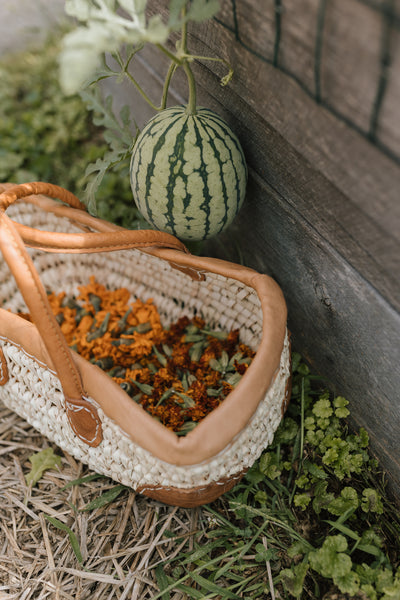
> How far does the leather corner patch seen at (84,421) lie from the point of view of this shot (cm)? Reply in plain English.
That's 84.1 centimetres.
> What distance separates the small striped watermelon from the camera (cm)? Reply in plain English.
That's 84.4 centimetres.
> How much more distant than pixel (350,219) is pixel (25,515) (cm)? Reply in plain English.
It's 15.9 centimetres deeper.
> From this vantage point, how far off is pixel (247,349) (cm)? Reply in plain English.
I'd say 96.4 centimetres.
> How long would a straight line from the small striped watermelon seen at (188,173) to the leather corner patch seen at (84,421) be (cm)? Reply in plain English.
Estimated: 31.1 centimetres.
